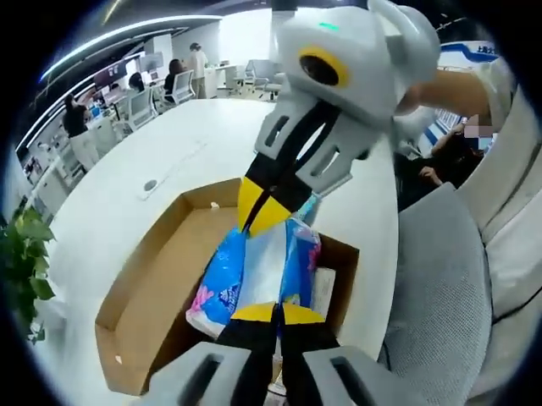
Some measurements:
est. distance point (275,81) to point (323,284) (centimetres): 300
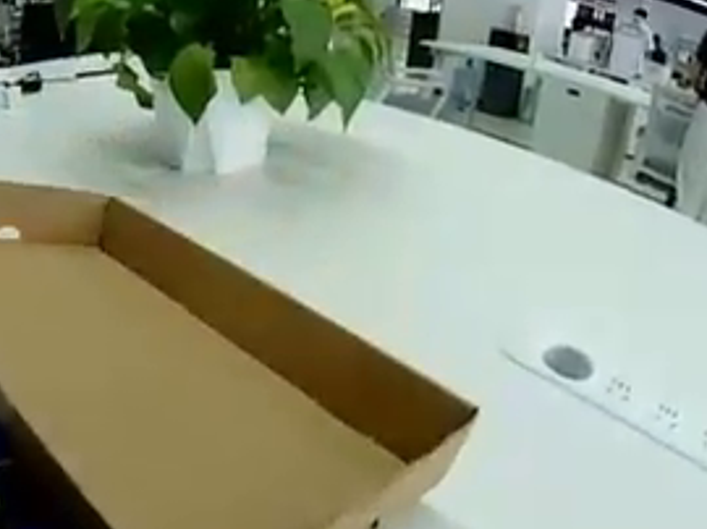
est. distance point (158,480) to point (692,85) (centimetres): 275
